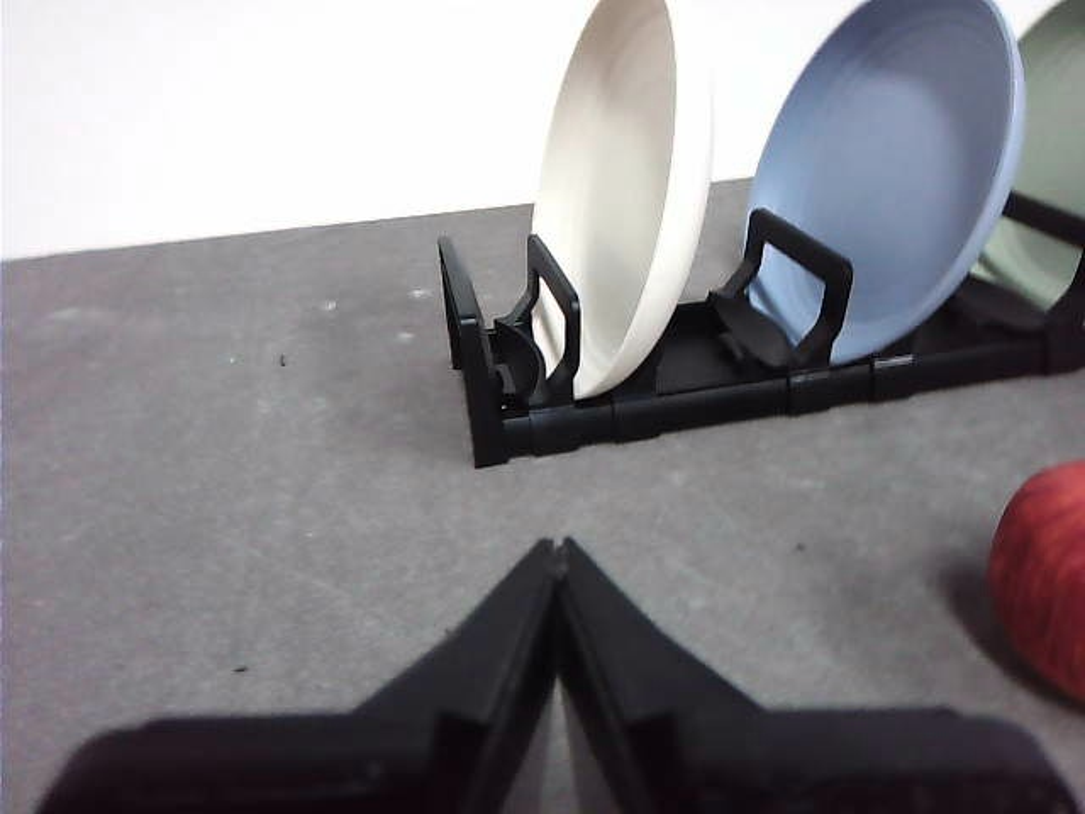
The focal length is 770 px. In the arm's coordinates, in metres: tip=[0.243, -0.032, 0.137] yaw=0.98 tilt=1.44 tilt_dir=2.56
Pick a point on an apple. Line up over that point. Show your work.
Apple: at (1038, 550)
Where the gripper would land: below the image
Gap right in the image: about 0.148 m
Gap up in the image: about 0.098 m
Image right, in the arm's axes = (cos(yaw), sin(yaw)) = (cos(0.98), sin(0.98)) = (0.557, 0.830)
Image up, in the arm's axes = (-sin(yaw), cos(yaw)) = (-0.830, 0.557)
Move = gap right * image right + gap up * image up = 0.148 * (0.557, 0.830) + 0.098 * (-0.830, 0.557) = (0.001, 0.177) m
Goal = tip + move = (0.243, -0.032) + (0.001, 0.177) = (0.244, 0.145) m
Length of the move = sqrt(0.001^2 + 0.177^2) = 0.177 m
Lined up to begin with (within 0.02 m)? 0.177 >= 0.02, so no
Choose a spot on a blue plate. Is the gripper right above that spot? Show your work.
Blue plate: at (890, 153)
Where the gripper would land: below the image
Gap right in the image: about 0.180 m
Gap up in the image: about 0.339 m
Image right, in the arm's axes = (cos(yaw), sin(yaw)) = (cos(0.98), sin(0.98)) = (0.557, 0.830)
Image up, in the arm's axes = (-sin(yaw), cos(yaw)) = (-0.830, 0.557)
Move = gap right * image right + gap up * image up = 0.180 * (0.557, 0.830) + 0.339 * (-0.830, 0.557) = (-0.181, 0.338) m
Goal = tip + move = (0.243, -0.032) + (-0.181, 0.338) = (0.062, 0.306) m
Length of the move = sqrt((-0.181)^2 + 0.338^2) = 0.383 m
Lined up (within 0.02 m)? 0.383 >= 0.02, so no
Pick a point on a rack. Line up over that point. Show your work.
Rack: at (721, 365)
Where the gripper would land: below the image
Gap right in the image: about 0.092 m
Gap up in the image: about 0.308 m
Image right, in the arm's axes = (cos(yaw), sin(yaw)) = (cos(0.98), sin(0.98)) = (0.557, 0.830)
Image up, in the arm's axes = (-sin(yaw), cos(yaw)) = (-0.830, 0.557)
Move = gap right * image right + gap up * image up = 0.092 * (0.557, 0.830) + 0.308 * (-0.830, 0.557) = (-0.204, 0.248) m
Goal = tip + move = (0.243, -0.032) + (-0.204, 0.248) = (0.039, 0.216) m
Length of the move = sqrt((-0.204)^2 + 0.248^2) = 0.321 m
Lined up to begin with (within 0.02 m)? 0.321 >= 0.02, so no
